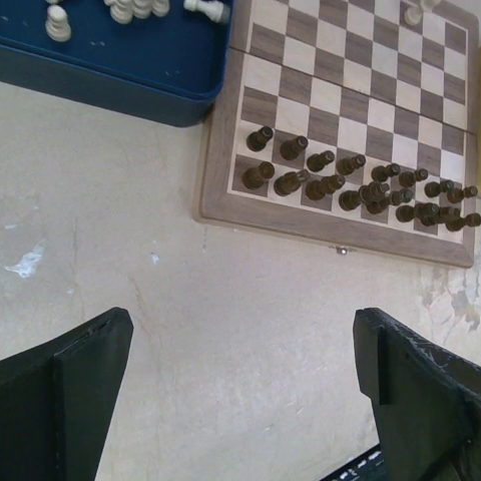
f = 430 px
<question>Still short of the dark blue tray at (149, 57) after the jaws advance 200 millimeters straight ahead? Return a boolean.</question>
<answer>True</answer>
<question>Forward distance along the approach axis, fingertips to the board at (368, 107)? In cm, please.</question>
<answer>28.7 centimeters</answer>
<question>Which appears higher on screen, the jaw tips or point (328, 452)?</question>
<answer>The jaw tips</answer>
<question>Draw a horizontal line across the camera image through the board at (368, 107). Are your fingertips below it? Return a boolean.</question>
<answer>True</answer>
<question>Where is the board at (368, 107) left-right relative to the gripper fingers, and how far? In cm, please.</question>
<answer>10.1 centimeters right</answer>
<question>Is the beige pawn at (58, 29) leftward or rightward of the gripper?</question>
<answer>Left</answer>
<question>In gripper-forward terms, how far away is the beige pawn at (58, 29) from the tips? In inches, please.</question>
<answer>9.7 inches</answer>
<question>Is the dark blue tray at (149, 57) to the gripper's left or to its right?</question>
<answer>Left</answer>
